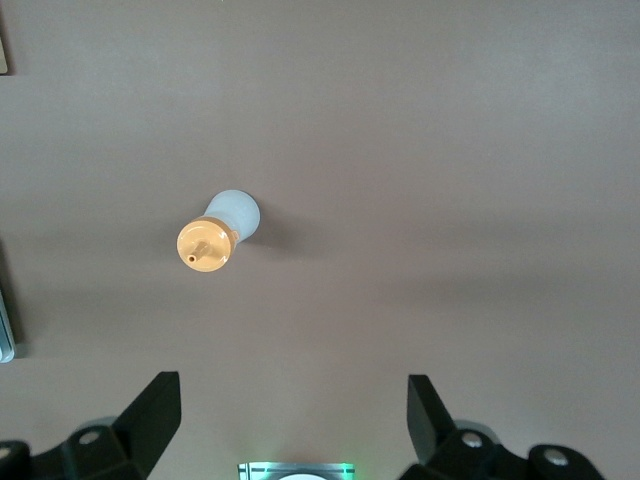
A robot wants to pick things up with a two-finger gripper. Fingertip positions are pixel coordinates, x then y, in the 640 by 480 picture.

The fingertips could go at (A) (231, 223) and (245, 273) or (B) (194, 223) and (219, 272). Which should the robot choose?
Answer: B

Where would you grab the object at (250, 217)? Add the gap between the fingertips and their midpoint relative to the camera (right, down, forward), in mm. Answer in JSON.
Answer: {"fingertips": [[181, 225], [200, 274]], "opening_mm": 52, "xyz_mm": [-129, 9, 378]}

